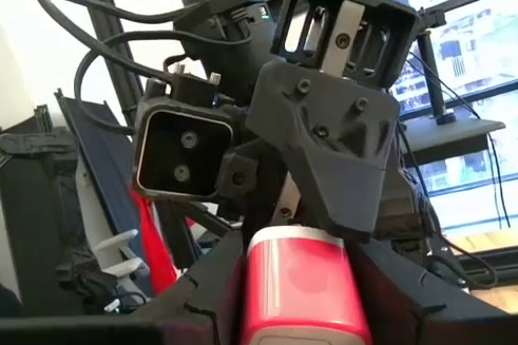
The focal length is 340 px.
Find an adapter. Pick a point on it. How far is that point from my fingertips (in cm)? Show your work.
Where the fingertips would meet: pixel (299, 242), depth ≈ 10.9 cm
Adapter: pixel (305, 337), depth ≈ 7.2 cm
Ahead = object depth - fingertip depth = 7.2 - 10.9 = -3.7 cm
Right of the fingertips ≈ -0.2 cm
Down from the fingertips ≈ 1.4 cm
Total distance = sqrt(ahead^2 + right^2 + down^2) = sqrt((-3.7)^2 + (-0.2)^2 + 1.4^2) = 4.0 cm
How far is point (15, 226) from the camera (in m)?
2.318
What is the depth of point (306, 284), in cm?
7.9
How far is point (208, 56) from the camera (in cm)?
21.7
